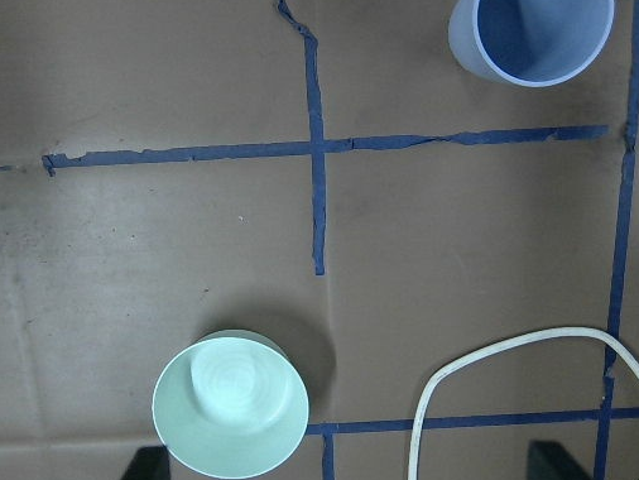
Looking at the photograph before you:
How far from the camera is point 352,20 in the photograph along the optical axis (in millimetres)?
419

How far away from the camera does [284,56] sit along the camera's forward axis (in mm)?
423

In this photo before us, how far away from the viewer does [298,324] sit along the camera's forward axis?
0.475 metres

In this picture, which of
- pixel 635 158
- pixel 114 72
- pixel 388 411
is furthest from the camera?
pixel 388 411

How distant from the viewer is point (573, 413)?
0.502m

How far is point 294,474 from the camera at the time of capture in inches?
20.03

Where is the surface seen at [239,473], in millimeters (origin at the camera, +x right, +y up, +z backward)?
(-64, -185, -461)

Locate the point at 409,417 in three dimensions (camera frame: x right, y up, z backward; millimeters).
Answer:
(77, -151, -498)

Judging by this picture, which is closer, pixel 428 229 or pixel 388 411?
pixel 428 229

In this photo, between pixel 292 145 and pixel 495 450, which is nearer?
pixel 292 145

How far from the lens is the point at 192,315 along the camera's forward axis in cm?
47.0

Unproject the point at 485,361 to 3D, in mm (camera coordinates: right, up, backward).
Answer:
(138, -101, -487)

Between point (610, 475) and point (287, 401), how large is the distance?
0.970ft

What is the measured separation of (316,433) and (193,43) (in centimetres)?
33.0

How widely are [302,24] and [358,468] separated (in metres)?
0.367

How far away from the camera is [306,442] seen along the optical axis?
50.1 cm

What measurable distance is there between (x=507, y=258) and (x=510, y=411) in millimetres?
136

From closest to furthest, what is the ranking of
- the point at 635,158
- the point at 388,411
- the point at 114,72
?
the point at 114,72 < the point at 635,158 < the point at 388,411

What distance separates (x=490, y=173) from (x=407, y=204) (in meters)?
0.067

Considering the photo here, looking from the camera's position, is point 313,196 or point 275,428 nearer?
point 313,196

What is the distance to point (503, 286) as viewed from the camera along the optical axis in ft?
1.547

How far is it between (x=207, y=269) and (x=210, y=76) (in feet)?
0.485

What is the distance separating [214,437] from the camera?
1.585 ft
